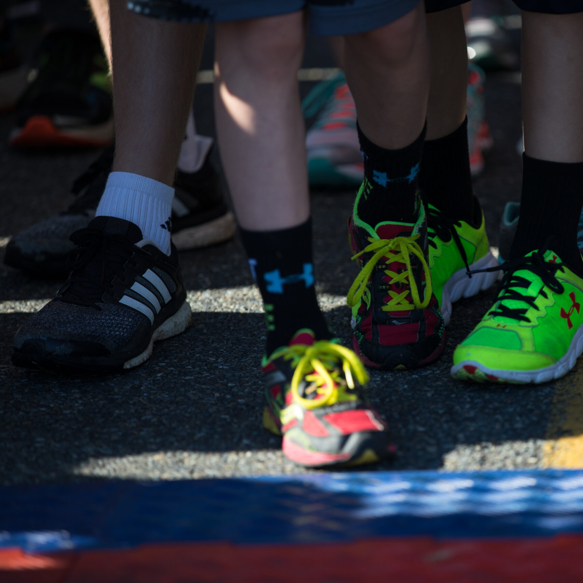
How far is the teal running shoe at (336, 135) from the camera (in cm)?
594.7
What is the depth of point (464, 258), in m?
5.50
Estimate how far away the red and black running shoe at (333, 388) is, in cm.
518.9
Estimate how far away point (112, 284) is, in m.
5.38
